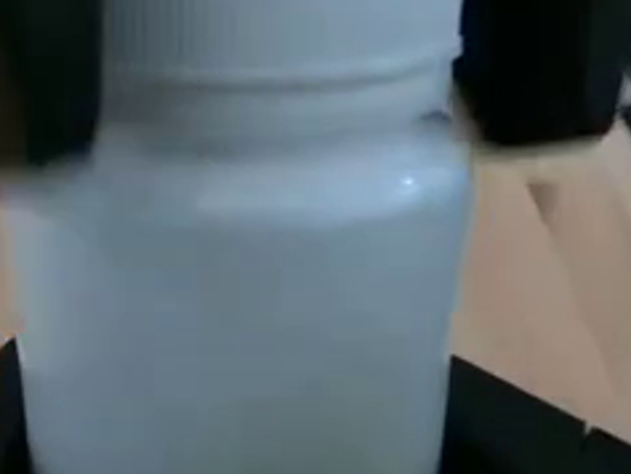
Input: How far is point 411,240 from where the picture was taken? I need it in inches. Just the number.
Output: 2.6
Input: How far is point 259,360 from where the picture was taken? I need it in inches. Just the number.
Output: 2.5
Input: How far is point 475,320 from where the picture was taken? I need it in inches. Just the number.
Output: 15.3
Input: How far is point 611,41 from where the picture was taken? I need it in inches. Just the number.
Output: 2.8
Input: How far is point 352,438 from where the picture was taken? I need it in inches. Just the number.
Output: 2.7
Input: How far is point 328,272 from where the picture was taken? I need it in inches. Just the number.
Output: 2.5
